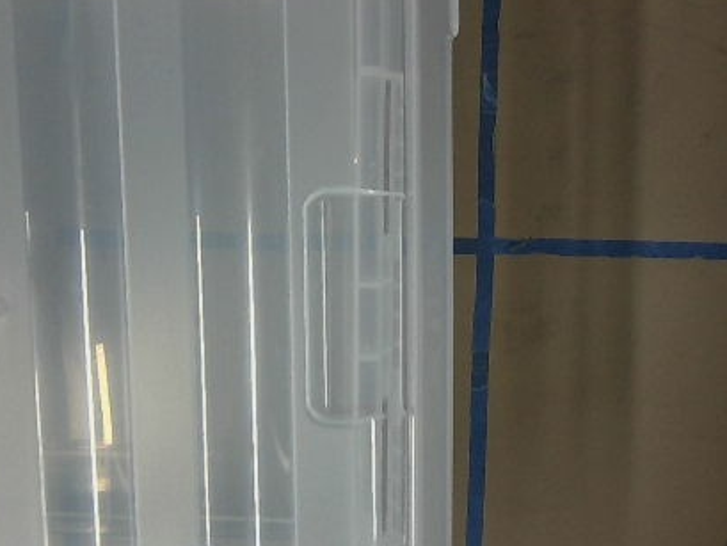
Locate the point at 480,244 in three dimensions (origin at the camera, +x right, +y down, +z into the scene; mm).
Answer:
(67, -16, 469)

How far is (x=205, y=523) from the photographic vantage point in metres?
0.419

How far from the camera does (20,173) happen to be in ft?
1.341

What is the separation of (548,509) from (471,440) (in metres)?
0.062

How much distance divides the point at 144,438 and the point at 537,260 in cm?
23.2

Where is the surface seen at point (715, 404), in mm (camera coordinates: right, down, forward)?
(204, 77, 471)

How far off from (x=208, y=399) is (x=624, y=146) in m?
0.263

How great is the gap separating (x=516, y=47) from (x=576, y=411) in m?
0.211

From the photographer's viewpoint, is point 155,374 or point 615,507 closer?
point 155,374

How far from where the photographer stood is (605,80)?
452 mm

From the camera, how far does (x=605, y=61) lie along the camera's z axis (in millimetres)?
450

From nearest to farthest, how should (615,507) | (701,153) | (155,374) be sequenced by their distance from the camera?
1. (155,374)
2. (701,153)
3. (615,507)

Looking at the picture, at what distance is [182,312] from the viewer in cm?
41.2

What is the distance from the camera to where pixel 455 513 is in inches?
19.38

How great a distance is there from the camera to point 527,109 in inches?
17.98

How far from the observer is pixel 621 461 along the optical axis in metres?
0.480

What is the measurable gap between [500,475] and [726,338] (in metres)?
0.153

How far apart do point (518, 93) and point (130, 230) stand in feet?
0.720

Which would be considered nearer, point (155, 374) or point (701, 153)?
point (155, 374)

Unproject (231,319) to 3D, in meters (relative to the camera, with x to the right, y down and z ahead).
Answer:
(-0.064, 0.023, 0.410)

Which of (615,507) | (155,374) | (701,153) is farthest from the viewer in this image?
(615,507)

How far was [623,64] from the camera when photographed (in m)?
0.450
